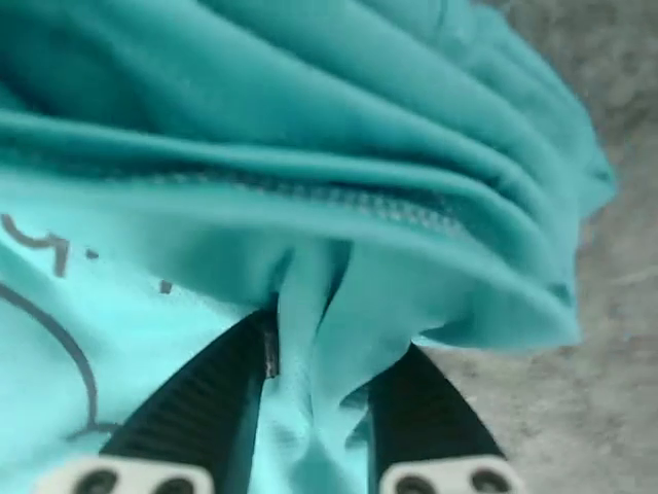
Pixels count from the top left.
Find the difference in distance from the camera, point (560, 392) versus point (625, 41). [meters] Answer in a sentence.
Point (560, 392) sits 0.05 metres further back.
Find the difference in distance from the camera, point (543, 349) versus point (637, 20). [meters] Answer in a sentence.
Point (543, 349) sits 0.04 metres further back.
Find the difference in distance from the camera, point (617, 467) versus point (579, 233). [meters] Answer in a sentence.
Point (617, 467) sits 0.05 metres further back.
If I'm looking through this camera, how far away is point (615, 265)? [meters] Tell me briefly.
0.11 metres from the camera.
